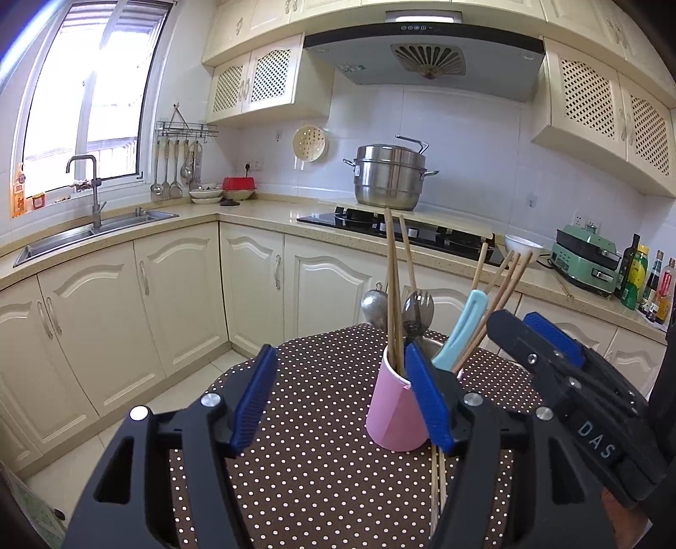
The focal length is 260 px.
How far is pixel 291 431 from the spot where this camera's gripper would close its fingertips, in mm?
192

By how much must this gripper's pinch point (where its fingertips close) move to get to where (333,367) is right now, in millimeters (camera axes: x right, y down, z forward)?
(-10, 89, 239)

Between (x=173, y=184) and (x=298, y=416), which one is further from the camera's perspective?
(x=173, y=184)

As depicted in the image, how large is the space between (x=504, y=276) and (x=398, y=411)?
0.569 metres

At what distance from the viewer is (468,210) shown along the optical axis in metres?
1.094

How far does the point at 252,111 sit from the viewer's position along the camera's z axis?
3.755 ft

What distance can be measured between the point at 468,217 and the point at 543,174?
0.455 m

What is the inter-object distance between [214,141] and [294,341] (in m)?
1.660

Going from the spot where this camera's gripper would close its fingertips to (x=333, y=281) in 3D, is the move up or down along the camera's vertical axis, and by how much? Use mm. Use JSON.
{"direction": "up", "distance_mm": 40}

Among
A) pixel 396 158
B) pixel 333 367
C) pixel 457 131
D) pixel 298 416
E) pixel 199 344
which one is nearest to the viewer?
pixel 298 416

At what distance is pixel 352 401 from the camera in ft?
1.018

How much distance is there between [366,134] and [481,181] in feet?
2.100

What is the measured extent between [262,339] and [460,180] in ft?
4.014

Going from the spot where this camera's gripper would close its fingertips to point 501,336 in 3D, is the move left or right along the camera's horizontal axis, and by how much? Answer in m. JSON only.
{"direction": "right", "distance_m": 0.088}

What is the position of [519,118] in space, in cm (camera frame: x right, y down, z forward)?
(83.8, -76.8, 81.0)

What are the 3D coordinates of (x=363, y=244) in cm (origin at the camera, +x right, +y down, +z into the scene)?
(7.1, -11.7, 79.0)

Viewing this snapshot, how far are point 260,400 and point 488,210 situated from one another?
1261mm

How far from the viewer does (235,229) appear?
1054 millimetres

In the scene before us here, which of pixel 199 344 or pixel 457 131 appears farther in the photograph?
pixel 199 344

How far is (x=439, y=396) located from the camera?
0.081 meters

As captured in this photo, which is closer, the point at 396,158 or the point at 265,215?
the point at 396,158

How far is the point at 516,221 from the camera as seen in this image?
39.08 inches

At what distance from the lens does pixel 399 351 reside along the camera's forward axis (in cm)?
23.8

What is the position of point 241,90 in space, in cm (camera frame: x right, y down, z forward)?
(-57.4, -111.9, 112.0)

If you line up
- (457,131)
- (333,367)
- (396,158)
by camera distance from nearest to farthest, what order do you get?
(333,367) → (396,158) → (457,131)

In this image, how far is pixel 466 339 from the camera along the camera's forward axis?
0.750 ft

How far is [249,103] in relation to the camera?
112.4cm
